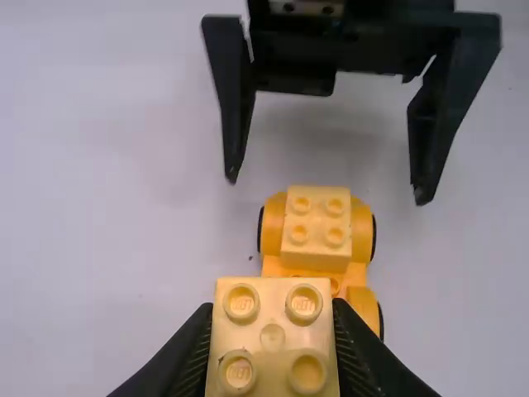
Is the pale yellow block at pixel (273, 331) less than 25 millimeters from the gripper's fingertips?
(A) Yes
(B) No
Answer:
A
